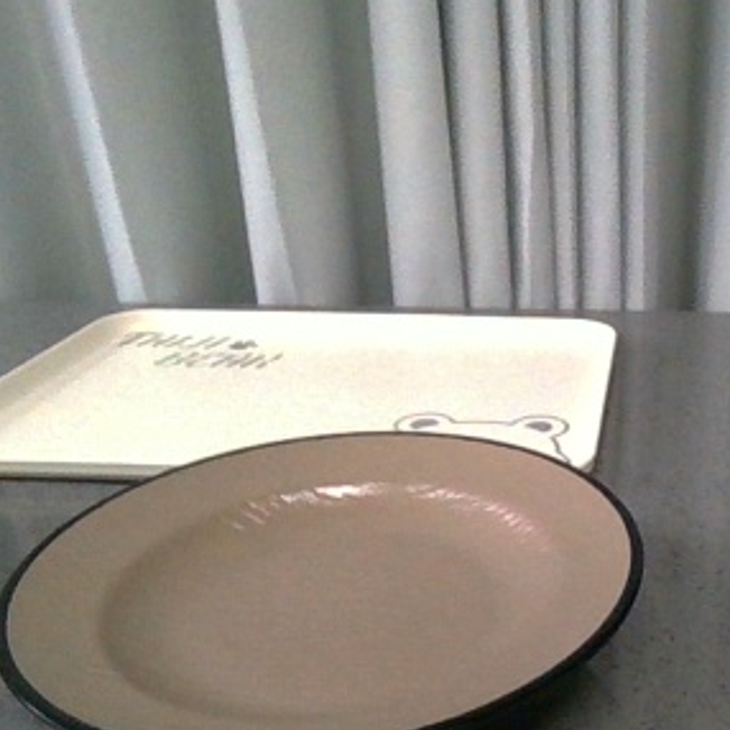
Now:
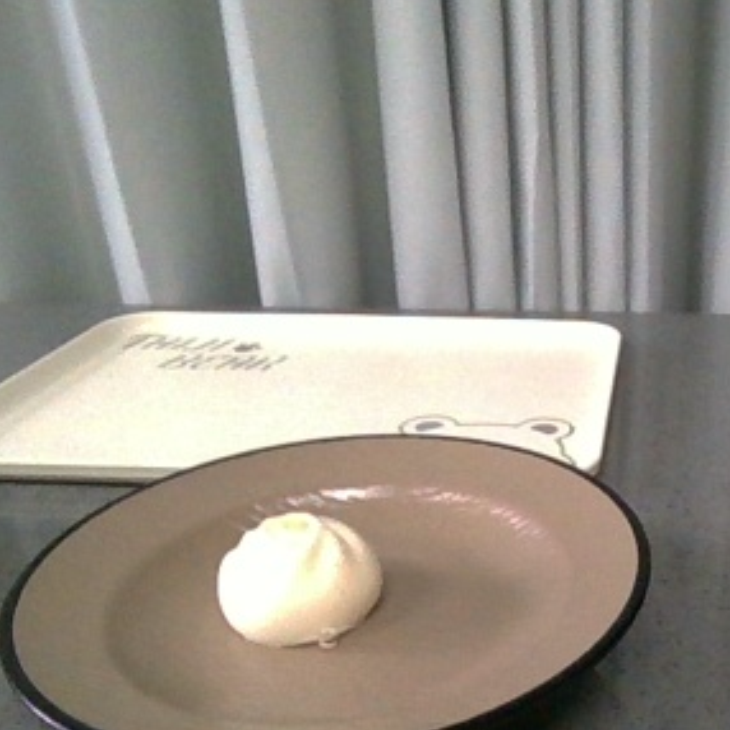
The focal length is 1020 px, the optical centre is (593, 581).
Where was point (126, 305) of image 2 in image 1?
[121, 302]
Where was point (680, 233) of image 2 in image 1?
[676, 231]
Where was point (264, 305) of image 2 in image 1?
[260, 302]
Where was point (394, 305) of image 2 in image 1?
[390, 302]
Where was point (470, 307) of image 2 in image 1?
[466, 305]
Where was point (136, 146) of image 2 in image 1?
[132, 144]
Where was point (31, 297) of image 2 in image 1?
[27, 295]
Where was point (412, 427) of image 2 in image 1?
[407, 424]
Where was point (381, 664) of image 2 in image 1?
[374, 661]
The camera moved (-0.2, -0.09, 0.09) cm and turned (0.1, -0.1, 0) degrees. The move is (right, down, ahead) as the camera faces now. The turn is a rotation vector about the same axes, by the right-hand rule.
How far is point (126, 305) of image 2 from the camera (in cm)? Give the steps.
Same point in image 1: (121, 302)
Lens distortion: small
Without the rotation = (121, 302) rotated by (-0.1, 0.1, 0) degrees = (123, 304)
Disparity in x = 123 - 126 = -3 px, too small to triangulate
Depth ≈ 82.1 cm
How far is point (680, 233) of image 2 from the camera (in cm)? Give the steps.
Same point in image 1: (676, 231)
Lens distortion: small
Without the rotation = (676, 231) rotated by (-0.1, 0.1, 0) degrees = (678, 233)
Disparity in x = 678 - 680 = -2 px, too small to triangulate
Depth ≈ 79.3 cm
